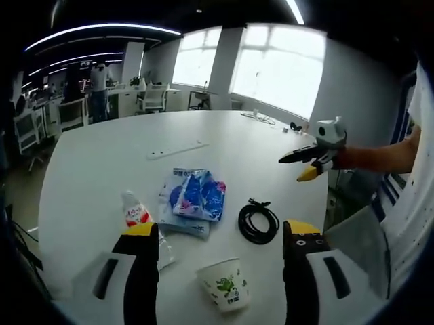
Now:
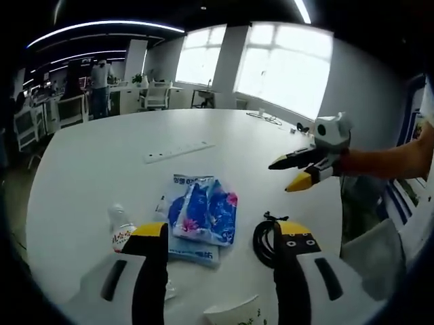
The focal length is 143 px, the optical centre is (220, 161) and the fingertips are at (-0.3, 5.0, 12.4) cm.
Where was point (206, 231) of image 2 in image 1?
[199, 208]
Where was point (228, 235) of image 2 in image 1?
[217, 213]
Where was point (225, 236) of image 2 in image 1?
[214, 214]
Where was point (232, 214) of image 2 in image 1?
[221, 198]
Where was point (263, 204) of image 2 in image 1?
[248, 191]
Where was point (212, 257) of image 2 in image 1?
[204, 230]
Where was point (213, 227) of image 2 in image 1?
[205, 207]
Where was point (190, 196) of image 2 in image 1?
[187, 184]
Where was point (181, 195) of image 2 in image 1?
[179, 184]
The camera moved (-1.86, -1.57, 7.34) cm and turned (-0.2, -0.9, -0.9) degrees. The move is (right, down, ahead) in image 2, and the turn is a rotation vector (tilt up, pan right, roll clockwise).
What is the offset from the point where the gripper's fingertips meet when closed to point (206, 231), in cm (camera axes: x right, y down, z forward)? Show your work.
Same point in image 1: (199, 208)
Lens distortion: too large to triangulate
Depth ≈ 19.9 cm
Right of the camera ≈ -2.2 cm
Down from the camera ≈ 10.8 cm
From the fingertips = (right, down, depth) - fingertips = (-2.2, 10.8, 19.9) - (-0.3, 5.0, 12.4) = (-1.9, 5.8, 7.5) cm
Between the fingers? no
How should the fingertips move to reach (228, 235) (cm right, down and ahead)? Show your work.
Same point in image 1: (217, 213)
Lens distortion: too large to triangulate
Depth ≈ 22.3 cm
Right of the camera ≈ 1.3 cm
Down from the camera ≈ 12.8 cm
From the fingertips = (right, down, depth) - fingertips = (1.3, 12.8, 22.3) - (-0.3, 5.0, 12.4) = (1.6, 7.8, 9.9) cm
Between the fingers? no
